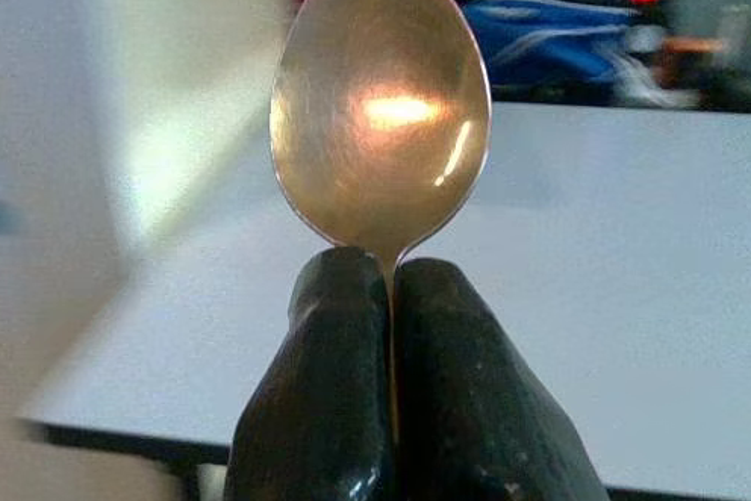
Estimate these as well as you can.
Do you know how wide the spoon seen at (380, 103) is? Measure in millimeters. 46 mm
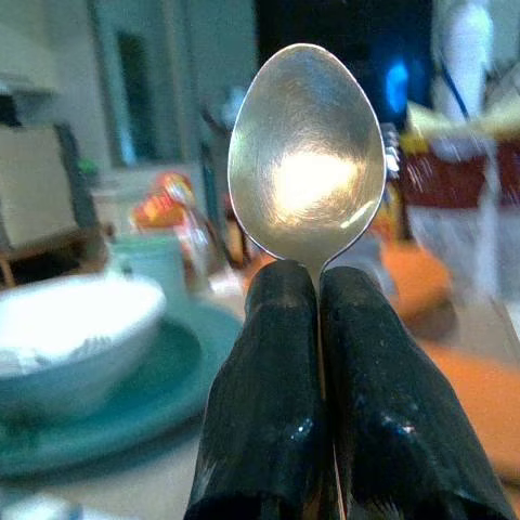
Do you know how wide the metal spoon seen at (307, 163) is? Measure in millimeters. 48 mm
